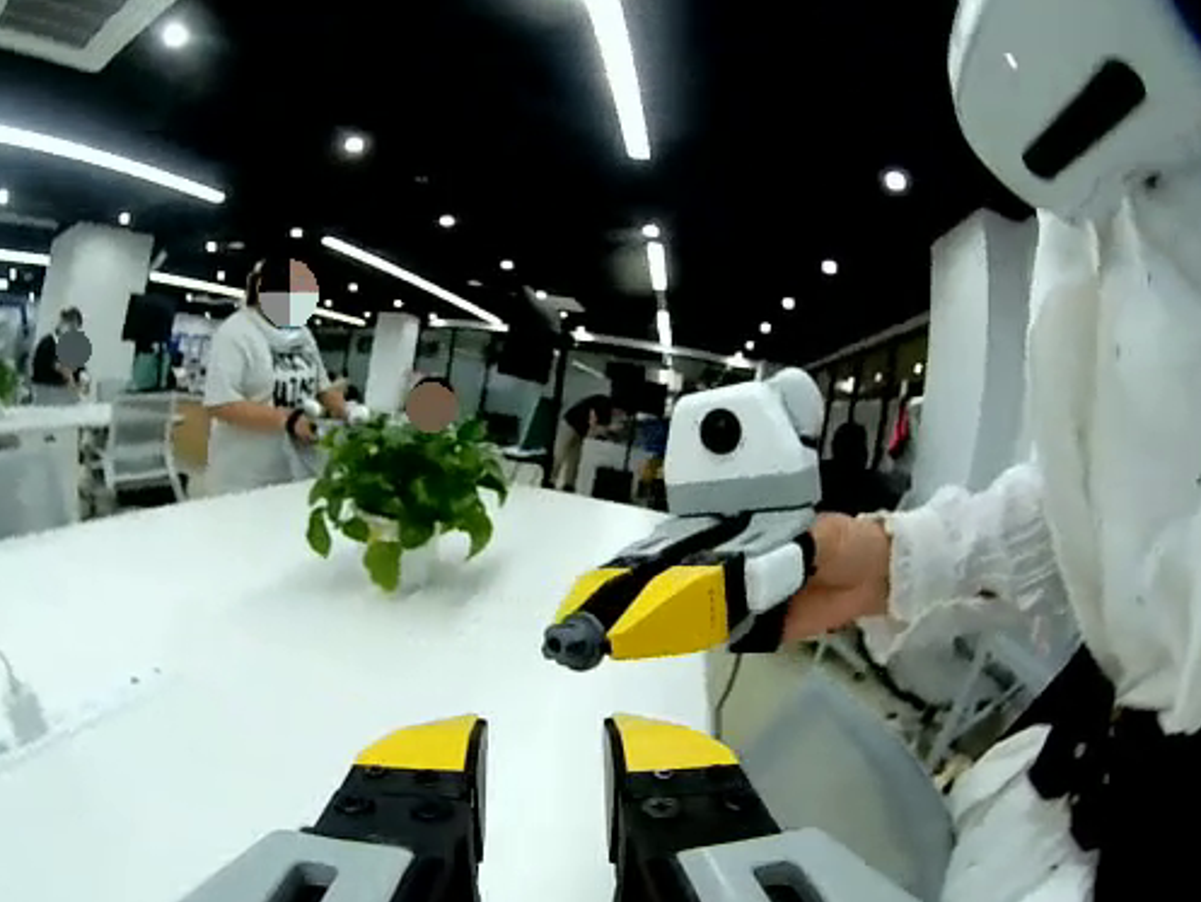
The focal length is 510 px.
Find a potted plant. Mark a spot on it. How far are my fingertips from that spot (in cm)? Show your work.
Where the fingertips would meet: pixel (550, 742), depth ≈ 11.6 cm
Potted plant: pixel (397, 487), depth ≈ 77.0 cm
Forward = object depth − fingertip depth = 77.0 − 11.6 = 65.4 cm
Right of the fingertips ≈ -21.7 cm
Down from the fingertips ≈ -8.2 cm
Straight-line distance = √(forward² + right² + down²) = √(65.4² + (-21.7)² + (-8.2)²) = 69.4 cm
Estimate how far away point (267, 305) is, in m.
1.48
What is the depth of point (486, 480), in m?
0.84
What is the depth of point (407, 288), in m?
5.47
